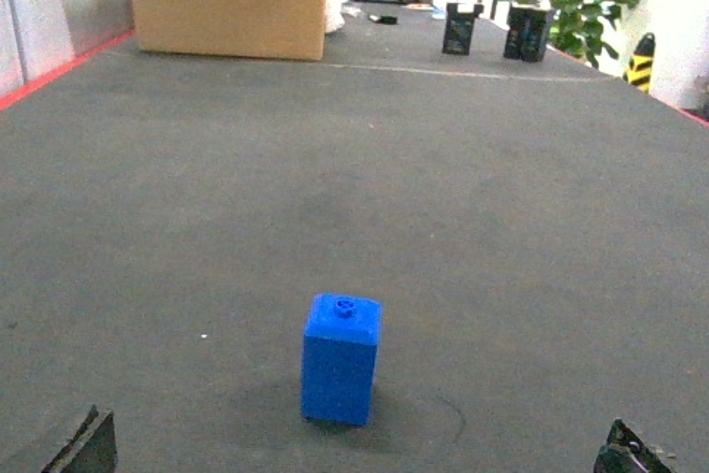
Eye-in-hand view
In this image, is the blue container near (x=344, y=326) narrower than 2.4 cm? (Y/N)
N
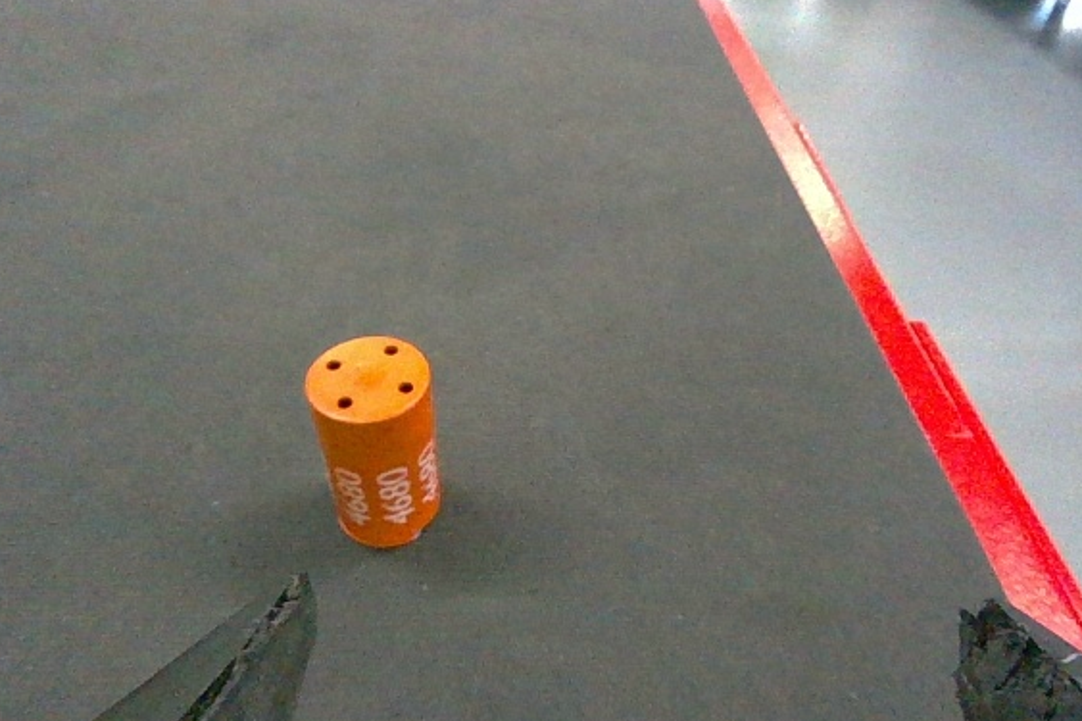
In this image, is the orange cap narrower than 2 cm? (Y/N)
N
